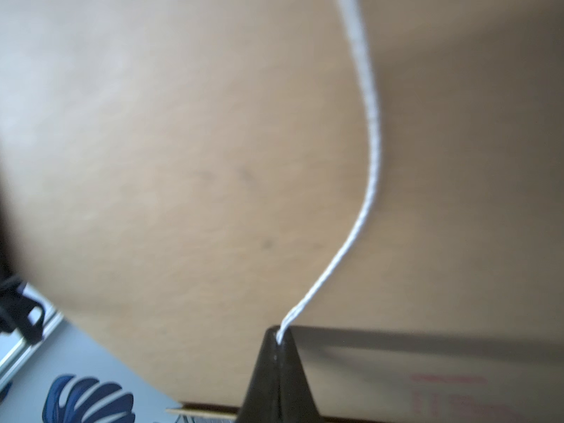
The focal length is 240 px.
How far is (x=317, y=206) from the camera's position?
61 millimetres

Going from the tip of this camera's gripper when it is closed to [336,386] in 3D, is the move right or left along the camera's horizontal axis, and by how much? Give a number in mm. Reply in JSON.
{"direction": "right", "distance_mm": 26}

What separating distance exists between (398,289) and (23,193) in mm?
131

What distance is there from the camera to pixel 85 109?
0.062m

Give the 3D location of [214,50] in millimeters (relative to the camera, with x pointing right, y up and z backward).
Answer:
(-14, 31, -47)

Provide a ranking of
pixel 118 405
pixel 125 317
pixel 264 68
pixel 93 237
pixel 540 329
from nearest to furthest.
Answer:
1. pixel 264 68
2. pixel 540 329
3. pixel 93 237
4. pixel 125 317
5. pixel 118 405

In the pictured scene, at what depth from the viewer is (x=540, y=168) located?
0.149 ft

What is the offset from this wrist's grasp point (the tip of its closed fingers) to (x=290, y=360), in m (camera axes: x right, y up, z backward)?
(0.003, 0.006, 0.022)

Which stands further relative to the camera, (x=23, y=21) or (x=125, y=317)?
(x=125, y=317)

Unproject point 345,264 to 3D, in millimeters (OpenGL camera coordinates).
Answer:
(19, -14, -70)

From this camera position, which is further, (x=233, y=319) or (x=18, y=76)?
(x=233, y=319)

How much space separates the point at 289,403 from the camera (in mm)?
61

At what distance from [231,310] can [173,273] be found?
0.026 m

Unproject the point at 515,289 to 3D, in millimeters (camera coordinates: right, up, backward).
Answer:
(60, -19, -62)

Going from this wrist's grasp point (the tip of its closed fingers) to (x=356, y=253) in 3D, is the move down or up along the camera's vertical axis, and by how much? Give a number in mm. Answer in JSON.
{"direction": "up", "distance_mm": 38}

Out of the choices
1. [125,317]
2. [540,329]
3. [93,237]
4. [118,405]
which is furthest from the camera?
[118,405]

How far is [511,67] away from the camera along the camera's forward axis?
0.039 meters

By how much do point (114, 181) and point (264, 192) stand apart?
49 mm

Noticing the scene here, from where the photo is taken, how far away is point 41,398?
18.27 inches

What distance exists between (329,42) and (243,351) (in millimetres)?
117

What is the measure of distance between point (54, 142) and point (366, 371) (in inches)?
5.30

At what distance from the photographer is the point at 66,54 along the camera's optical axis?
55mm

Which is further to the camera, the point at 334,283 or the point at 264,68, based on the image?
the point at 334,283

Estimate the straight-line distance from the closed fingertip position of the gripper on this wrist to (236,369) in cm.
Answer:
4.6

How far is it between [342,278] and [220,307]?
2.05 inches

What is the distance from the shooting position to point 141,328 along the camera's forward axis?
0.399ft

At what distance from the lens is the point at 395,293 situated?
2.85 inches
